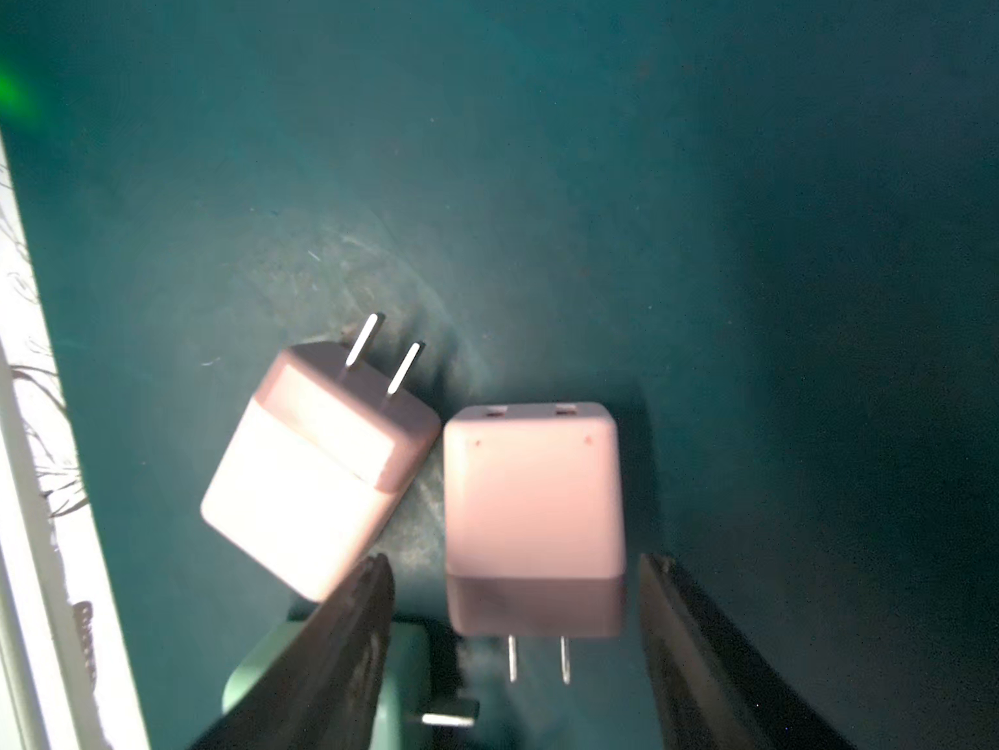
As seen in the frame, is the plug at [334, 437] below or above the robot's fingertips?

above

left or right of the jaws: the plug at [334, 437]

left

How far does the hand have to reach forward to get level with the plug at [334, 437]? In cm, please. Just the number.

1.9

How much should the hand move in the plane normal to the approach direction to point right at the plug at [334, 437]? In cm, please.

left 4.4 and up 2.6

